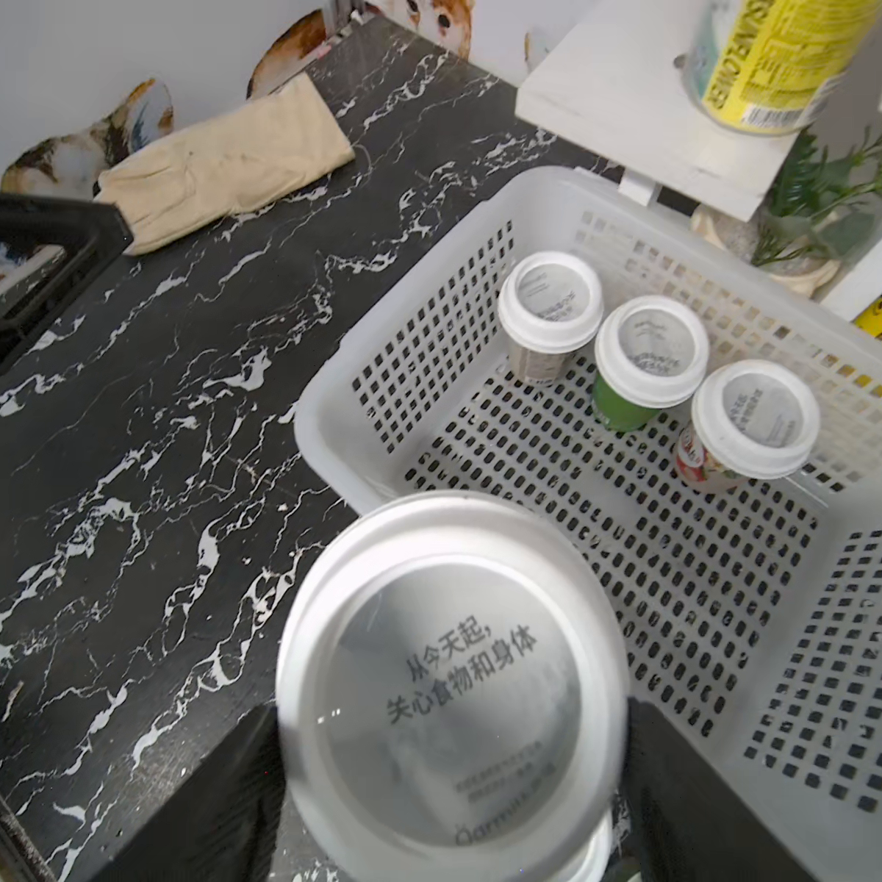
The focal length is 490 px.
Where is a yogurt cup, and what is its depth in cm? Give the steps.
Pixel: (752, 430)
Opposite edges: (729, 365), (757, 477)
Span in the image = √((757 − 729)² + (477 − 365)²) = 115 px
Physical span ≈ 6.7 cm
Depth = focal length × physical span / span in the image = 490 × 6.7 / 115 = 28.5 cm
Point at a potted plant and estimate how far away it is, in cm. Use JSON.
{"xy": [811, 222], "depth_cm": 33.6}
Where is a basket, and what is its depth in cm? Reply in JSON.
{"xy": [821, 601], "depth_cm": 32.5}
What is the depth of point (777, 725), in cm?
28.9
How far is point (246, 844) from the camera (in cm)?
7.8
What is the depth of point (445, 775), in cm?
8.7
